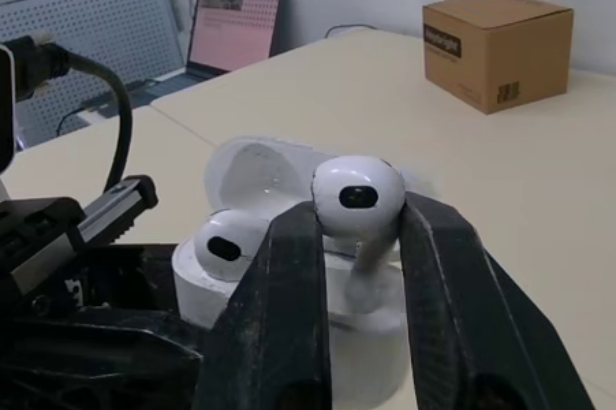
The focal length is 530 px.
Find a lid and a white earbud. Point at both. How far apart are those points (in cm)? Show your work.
Lid: pixel (493, 8), depth ≈ 56.2 cm
White earbud: pixel (344, 190), depth ≈ 9.5 cm
Offset in the image plane ≈ 25.0 cm
Depth offset = 56.2 - 9.5 = 46.7 cm
Straight-line distance = √(offset in the image plane² + depth offset²) = √(25.0² + 46.7²) = 53.0 cm
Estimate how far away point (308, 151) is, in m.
0.121
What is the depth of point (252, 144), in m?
0.129
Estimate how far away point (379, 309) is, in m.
0.100
